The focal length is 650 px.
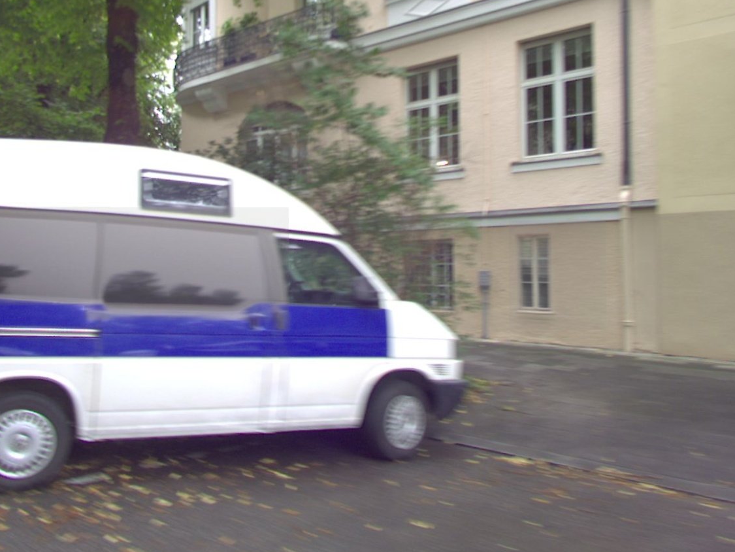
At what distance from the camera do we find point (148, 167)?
15.1 feet

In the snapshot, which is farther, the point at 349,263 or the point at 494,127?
the point at 494,127

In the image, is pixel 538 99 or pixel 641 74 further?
pixel 538 99

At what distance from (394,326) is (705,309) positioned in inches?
307

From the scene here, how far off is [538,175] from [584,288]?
2.23 meters

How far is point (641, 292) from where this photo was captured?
11813mm

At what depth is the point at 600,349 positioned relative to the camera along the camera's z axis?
12066mm

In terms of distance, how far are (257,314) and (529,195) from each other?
923 cm

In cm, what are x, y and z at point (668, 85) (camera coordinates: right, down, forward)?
(498, -312, 1149)

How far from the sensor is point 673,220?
11501 mm

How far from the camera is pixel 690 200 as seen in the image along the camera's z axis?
37.2ft

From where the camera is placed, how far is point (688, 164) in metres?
11.4

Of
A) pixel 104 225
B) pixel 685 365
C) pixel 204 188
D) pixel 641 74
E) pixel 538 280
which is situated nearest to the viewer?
pixel 104 225

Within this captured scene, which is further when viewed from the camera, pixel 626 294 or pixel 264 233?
pixel 626 294

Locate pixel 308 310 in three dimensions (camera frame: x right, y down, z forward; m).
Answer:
(-0.46, 0.26, 5.03)

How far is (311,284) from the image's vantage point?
5118 mm

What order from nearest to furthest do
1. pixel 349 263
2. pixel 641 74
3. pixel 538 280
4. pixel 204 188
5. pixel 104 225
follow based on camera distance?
1. pixel 104 225
2. pixel 349 263
3. pixel 204 188
4. pixel 641 74
5. pixel 538 280

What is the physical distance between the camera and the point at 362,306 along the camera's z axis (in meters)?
5.29

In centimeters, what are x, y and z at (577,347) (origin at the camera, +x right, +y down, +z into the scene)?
(369, 122, 1230)

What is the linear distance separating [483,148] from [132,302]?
1031cm

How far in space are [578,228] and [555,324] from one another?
5.78 ft

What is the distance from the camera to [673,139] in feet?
37.7

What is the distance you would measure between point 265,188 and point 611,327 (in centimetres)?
870
